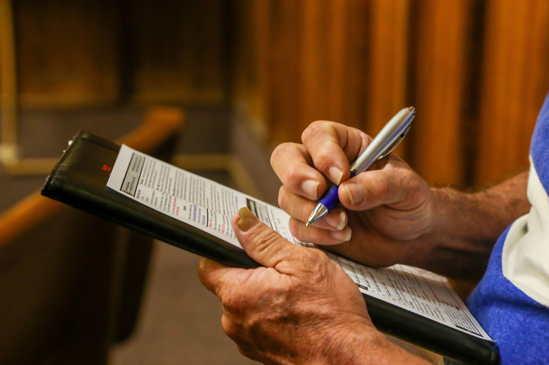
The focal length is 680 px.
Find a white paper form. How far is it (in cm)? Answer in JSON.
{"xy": [222, 208], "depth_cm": 48.0}
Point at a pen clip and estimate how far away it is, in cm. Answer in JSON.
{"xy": [395, 143], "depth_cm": 48.7}
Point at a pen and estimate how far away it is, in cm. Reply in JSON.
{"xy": [368, 158], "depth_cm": 47.9}
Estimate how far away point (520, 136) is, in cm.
63.4
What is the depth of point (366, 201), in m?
0.46
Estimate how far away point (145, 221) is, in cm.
41.3
